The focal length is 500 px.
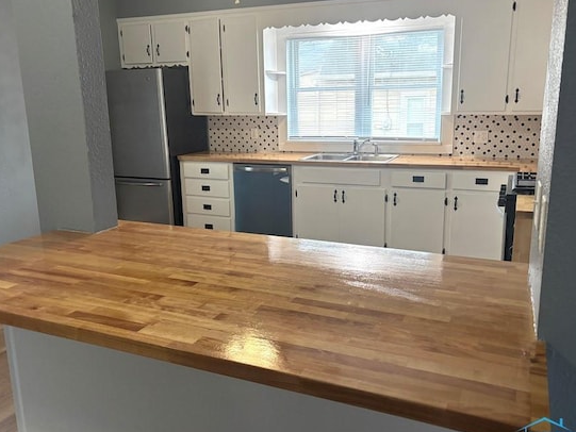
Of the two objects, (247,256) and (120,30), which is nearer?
(247,256)

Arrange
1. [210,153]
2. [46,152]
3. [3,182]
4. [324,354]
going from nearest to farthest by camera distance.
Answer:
[324,354], [46,152], [3,182], [210,153]

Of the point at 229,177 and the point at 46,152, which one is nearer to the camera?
the point at 46,152

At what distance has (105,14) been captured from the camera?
15.8 ft

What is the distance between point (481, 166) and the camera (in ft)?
12.0

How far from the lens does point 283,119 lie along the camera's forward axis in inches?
187

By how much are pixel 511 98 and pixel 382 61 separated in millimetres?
1140

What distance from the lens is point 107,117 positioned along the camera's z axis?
71.7 inches

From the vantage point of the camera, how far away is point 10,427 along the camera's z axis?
7.20 ft

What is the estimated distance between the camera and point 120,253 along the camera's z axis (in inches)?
62.3

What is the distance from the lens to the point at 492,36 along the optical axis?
145 inches

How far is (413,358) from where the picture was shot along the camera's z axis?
912 millimetres

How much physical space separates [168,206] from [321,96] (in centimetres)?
172

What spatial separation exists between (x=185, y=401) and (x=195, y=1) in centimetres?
422

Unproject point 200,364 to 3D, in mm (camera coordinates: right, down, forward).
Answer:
(-166, 283, 963)

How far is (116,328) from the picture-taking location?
3.52 feet

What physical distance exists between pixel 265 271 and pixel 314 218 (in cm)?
284

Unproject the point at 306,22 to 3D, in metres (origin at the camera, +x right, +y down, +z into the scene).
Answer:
(0.15, -1.64, 4.25)

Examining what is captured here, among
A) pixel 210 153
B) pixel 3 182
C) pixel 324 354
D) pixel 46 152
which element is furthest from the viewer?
pixel 210 153

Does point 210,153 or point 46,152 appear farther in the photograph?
point 210,153

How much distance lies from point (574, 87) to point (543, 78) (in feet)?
10.2

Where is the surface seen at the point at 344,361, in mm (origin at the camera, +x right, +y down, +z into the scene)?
(102, 262, 908)

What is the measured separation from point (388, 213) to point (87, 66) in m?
2.73
